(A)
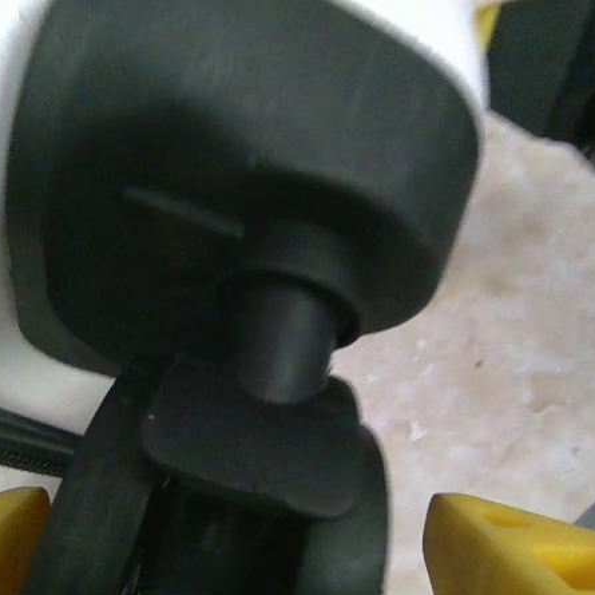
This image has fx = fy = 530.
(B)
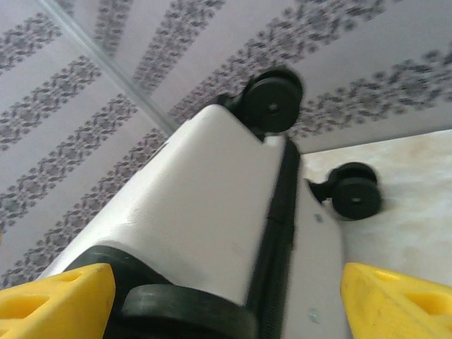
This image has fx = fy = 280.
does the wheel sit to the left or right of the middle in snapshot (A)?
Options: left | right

left

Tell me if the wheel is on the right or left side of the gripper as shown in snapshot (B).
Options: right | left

right

